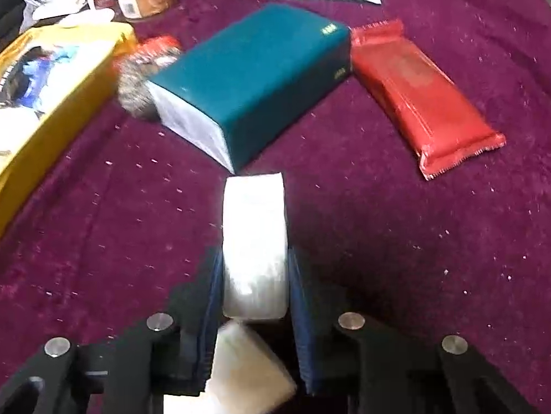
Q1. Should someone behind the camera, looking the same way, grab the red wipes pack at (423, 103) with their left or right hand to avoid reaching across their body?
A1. right

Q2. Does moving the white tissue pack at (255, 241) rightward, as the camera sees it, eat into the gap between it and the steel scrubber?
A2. no

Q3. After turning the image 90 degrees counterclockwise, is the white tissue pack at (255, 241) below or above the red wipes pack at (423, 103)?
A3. below

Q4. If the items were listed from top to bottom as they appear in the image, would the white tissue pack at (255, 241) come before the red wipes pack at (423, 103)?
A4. no

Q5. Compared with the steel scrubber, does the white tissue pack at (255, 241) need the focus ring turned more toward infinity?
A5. no

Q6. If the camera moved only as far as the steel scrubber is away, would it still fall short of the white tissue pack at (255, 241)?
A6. no

